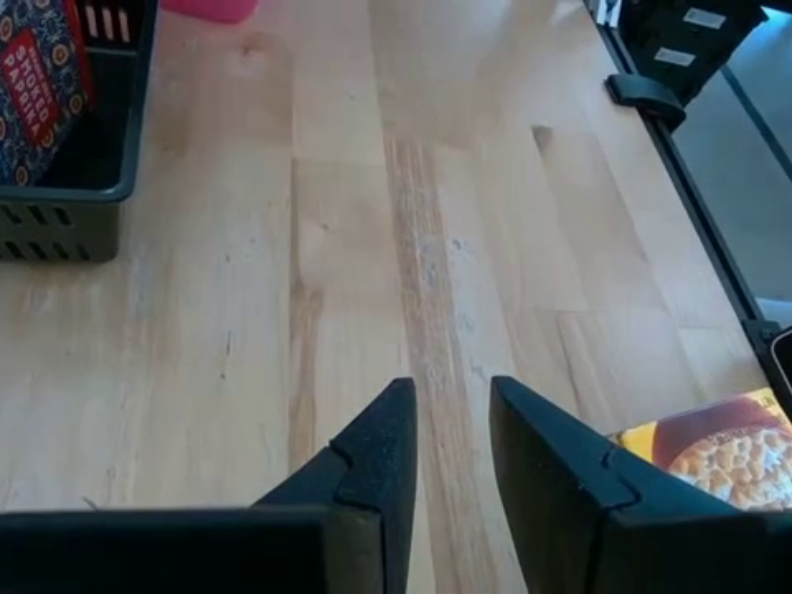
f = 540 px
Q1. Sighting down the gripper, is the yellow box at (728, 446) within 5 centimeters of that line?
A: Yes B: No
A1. B: No

